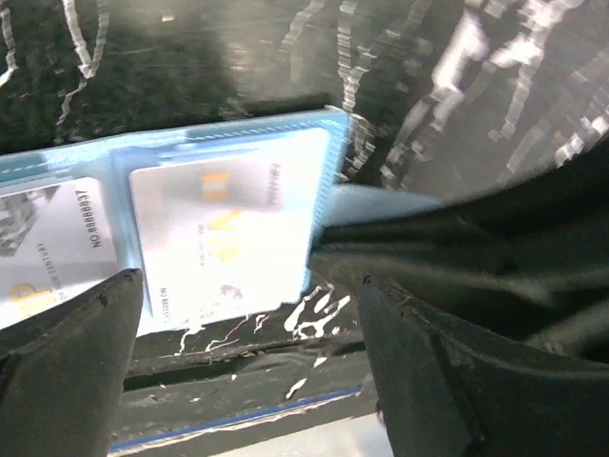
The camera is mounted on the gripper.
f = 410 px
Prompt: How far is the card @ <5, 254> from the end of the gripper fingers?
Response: 0.079 m

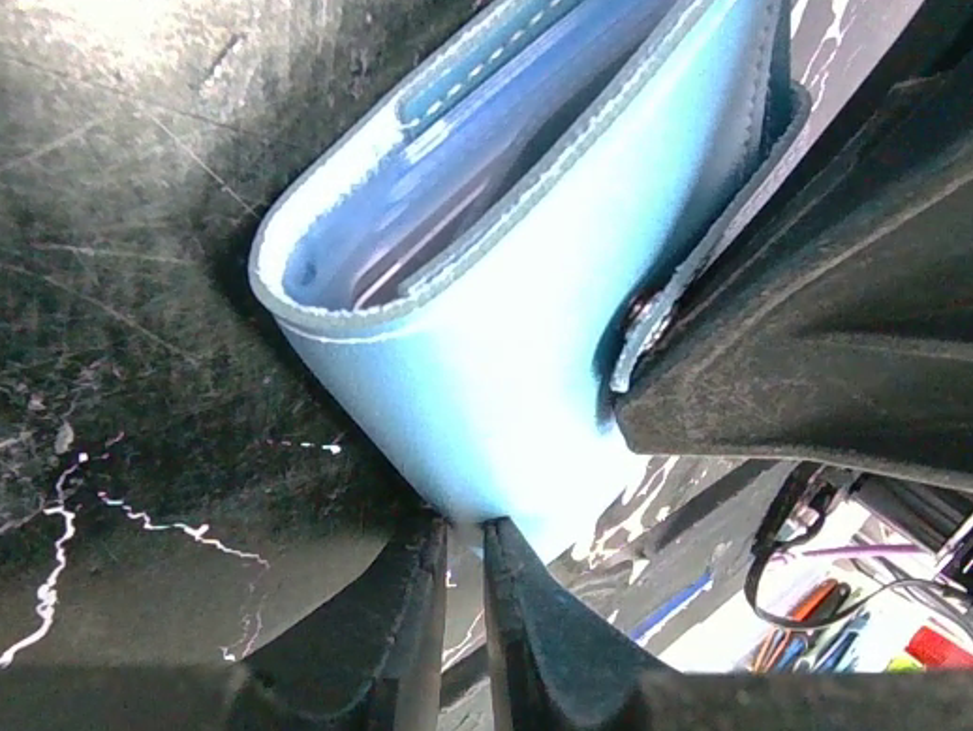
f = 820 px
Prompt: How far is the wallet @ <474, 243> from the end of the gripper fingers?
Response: 0.076 m

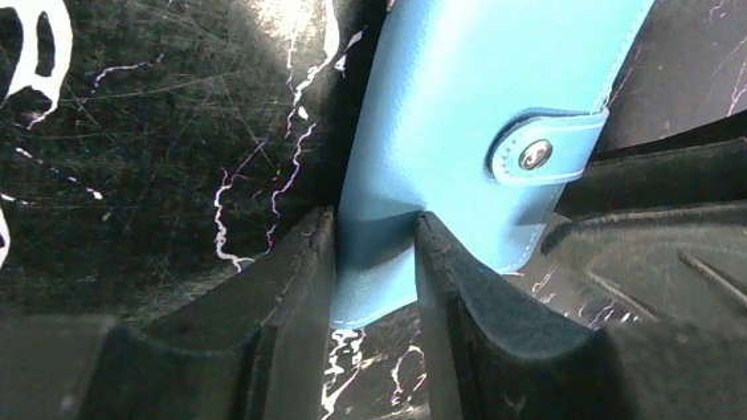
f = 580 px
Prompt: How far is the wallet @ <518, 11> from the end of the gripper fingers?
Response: 0.064 m

